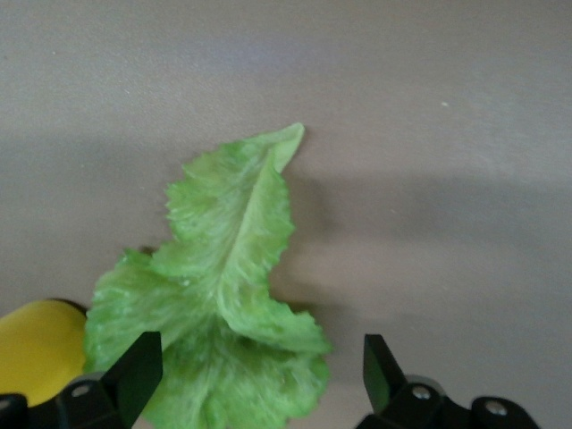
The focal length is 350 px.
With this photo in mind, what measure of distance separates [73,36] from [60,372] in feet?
0.509

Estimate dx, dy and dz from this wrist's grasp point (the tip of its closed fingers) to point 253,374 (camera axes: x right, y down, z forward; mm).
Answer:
(-7, 21, 11)

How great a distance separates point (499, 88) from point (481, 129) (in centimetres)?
1.9

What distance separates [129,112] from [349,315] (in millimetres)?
148

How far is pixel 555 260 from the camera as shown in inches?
6.64

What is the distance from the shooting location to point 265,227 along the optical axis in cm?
14.6

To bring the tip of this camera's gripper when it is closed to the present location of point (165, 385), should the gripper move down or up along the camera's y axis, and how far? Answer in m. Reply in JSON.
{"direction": "down", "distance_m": 0.027}

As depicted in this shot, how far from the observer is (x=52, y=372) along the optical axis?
0.500 feet

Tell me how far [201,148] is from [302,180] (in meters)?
0.051

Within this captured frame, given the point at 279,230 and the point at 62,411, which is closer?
the point at 62,411

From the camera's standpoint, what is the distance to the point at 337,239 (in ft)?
0.562

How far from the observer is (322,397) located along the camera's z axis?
0.618ft

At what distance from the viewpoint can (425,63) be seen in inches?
6.10

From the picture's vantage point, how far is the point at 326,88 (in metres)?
0.159

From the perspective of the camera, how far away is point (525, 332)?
176 millimetres

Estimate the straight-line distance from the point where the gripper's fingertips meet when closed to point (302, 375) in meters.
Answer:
0.031

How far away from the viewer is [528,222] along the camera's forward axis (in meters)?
0.166

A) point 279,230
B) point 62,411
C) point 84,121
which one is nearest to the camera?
point 62,411

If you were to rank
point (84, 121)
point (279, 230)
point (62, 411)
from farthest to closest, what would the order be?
point (84, 121)
point (279, 230)
point (62, 411)

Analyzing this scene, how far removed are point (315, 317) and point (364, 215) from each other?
0.059 metres

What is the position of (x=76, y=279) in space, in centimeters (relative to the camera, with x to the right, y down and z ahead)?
(-11.2, 3.4, 18.2)

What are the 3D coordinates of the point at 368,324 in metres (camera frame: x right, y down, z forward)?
(0.042, 0.056, 0.179)

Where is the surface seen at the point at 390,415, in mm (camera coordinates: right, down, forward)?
(27, 53, 92)

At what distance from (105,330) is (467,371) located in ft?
0.598

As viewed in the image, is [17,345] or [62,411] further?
[17,345]

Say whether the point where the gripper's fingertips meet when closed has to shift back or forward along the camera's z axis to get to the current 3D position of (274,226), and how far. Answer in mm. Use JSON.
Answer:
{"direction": "back", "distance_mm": 18}

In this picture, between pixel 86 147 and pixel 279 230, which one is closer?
pixel 279 230
